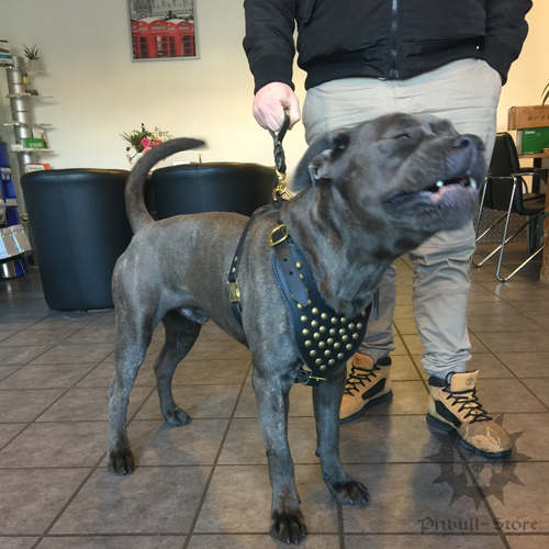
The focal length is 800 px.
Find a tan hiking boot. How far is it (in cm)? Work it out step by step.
Location: (466, 415)
Edges: (432, 377), (501, 457)
Span in pixels = √((501 - 432)² + (457 - 377)²) = 106 px
Actual span ≈ 23.7 cm
Distance = focal length · actual span / span in pixels = 800 · 23.7 / 106 = 178.9 cm
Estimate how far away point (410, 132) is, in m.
1.27
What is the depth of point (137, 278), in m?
1.73
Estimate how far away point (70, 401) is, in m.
2.15
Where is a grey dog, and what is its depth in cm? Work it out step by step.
Location: (338, 248)
Edges: (108, 456), (447, 123)
Span in pixels = √((447 - 108)² + (456 - 123)²) = 475 px
Actual span ≈ 85.6 cm
Distance = focal length · actual span / span in pixels = 800 · 85.6 / 475 = 144.2 cm
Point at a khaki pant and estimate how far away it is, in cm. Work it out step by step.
Location: (446, 248)
Edges: (409, 79), (437, 376)
Span in pixels = √((437 - 409)² + (376 - 79)²) = 298 px
Actual span ≈ 66.3 cm
Distance = focal length · actual span / span in pixels = 800 · 66.3 / 298 = 178.0 cm
